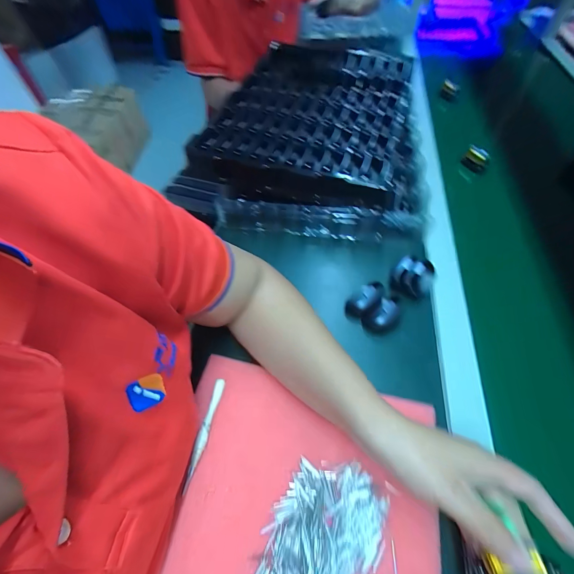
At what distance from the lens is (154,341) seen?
204 mm

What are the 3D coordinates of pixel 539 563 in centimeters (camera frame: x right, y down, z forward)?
(16.9, 18.5, 19.3)

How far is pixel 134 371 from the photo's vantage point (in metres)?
0.196

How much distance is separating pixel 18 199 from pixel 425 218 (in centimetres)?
44.5

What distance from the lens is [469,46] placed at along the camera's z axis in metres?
1.090

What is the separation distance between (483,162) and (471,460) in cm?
55.6

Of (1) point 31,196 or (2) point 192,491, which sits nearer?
(1) point 31,196

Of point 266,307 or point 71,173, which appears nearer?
point 71,173

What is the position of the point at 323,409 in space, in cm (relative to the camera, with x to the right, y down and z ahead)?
(3.6, 12.1, 28.3)

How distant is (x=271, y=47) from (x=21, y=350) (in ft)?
2.824

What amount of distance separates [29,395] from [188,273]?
12.2 centimetres

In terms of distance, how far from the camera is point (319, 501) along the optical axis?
0.268 meters

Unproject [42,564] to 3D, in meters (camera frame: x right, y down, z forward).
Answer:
(-0.132, 0.150, 0.155)

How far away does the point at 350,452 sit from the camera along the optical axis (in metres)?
0.290

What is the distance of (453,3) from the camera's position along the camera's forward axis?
1.022 m

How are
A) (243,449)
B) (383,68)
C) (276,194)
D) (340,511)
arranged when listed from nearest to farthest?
(340,511)
(243,449)
(276,194)
(383,68)

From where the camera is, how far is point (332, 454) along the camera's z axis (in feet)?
0.950

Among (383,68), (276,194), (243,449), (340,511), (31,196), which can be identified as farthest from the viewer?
(383,68)

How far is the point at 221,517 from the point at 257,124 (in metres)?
0.579

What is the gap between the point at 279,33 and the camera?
1012 millimetres

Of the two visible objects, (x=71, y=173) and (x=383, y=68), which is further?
(x=383, y=68)

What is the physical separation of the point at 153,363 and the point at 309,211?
0.314 meters

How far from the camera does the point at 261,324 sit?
1.023ft
